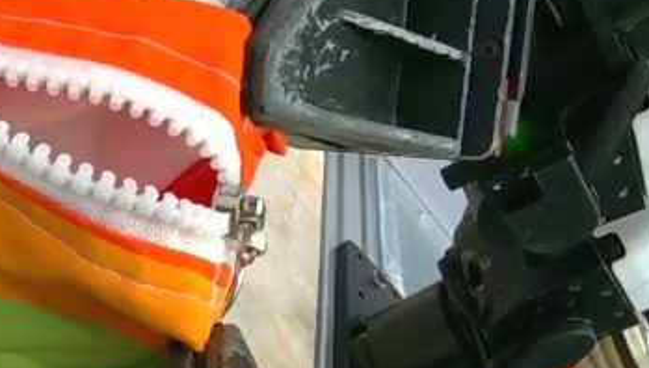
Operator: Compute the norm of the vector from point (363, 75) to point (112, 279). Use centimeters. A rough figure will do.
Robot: About 8 cm
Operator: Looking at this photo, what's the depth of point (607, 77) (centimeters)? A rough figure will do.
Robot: About 32 cm
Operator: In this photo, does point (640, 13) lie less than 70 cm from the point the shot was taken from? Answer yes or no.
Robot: Yes
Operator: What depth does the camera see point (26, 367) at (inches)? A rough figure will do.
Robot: About 6 in
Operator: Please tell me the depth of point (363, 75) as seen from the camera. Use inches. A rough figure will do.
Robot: About 7 in
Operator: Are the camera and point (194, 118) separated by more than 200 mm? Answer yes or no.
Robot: No
